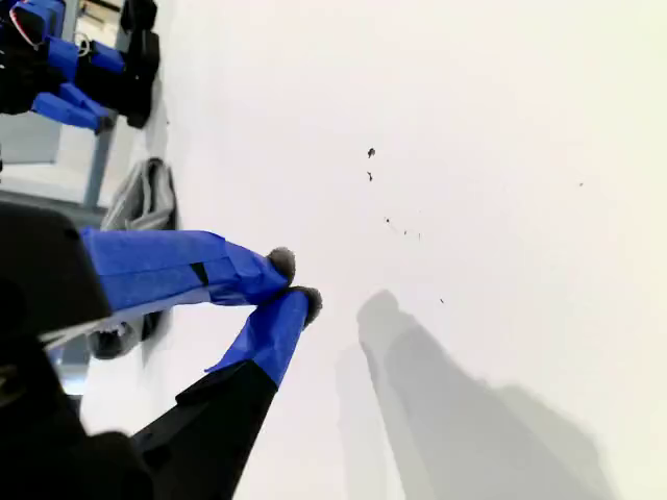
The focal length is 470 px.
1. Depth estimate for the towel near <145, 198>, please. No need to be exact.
50 cm
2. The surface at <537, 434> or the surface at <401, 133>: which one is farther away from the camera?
The surface at <401, 133>
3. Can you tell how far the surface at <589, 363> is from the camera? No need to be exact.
9 cm
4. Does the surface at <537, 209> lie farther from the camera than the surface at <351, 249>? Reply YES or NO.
NO
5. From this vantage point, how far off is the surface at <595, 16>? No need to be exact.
10 cm
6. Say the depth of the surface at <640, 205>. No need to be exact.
9 cm
